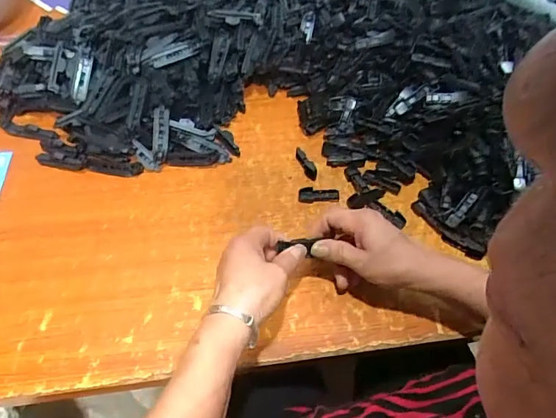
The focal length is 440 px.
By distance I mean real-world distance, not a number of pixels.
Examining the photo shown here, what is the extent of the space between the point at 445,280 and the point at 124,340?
32.5 centimetres

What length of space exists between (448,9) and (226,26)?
0.322 meters

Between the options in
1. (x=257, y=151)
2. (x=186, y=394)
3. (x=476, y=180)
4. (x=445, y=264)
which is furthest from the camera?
(x=257, y=151)

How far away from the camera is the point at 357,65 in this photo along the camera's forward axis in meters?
0.629

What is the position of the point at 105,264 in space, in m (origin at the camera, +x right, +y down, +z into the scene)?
(-0.196, 0.063, 0.502)

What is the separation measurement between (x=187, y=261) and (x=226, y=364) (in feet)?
0.617

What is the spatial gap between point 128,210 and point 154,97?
152 millimetres

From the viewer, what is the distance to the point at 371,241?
442mm

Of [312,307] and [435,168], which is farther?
[435,168]

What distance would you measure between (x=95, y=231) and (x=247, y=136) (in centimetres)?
23.6

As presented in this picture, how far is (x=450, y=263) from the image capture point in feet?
1.414

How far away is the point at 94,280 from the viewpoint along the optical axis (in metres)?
0.491

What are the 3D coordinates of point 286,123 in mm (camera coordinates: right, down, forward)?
(12, -124, 642)

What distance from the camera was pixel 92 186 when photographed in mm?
559

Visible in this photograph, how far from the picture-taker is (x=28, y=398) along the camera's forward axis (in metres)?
0.426

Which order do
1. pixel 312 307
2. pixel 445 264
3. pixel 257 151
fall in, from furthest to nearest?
pixel 257 151 > pixel 312 307 > pixel 445 264

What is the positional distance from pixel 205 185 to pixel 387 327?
0.280 meters

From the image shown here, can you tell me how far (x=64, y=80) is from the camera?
0.597 metres

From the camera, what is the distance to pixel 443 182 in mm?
561

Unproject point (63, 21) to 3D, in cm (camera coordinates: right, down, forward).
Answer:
(-31.5, -27.5, 65.0)

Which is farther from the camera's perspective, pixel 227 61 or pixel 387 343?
pixel 227 61

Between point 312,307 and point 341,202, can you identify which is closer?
point 312,307

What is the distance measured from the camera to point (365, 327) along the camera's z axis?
0.475m
